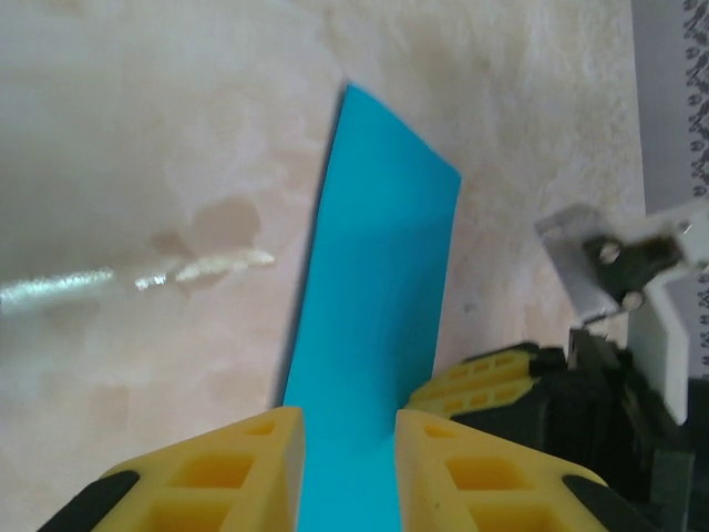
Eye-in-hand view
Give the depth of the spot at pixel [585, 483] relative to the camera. 62 mm
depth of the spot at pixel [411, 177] 221 mm
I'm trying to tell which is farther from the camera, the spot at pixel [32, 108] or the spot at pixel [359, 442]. the spot at pixel [359, 442]
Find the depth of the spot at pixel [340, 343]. 185 mm
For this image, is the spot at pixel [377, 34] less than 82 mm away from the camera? no
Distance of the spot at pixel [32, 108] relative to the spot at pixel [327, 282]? 111 mm
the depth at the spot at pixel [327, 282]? 180 mm
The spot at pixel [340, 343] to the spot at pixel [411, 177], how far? 92 mm
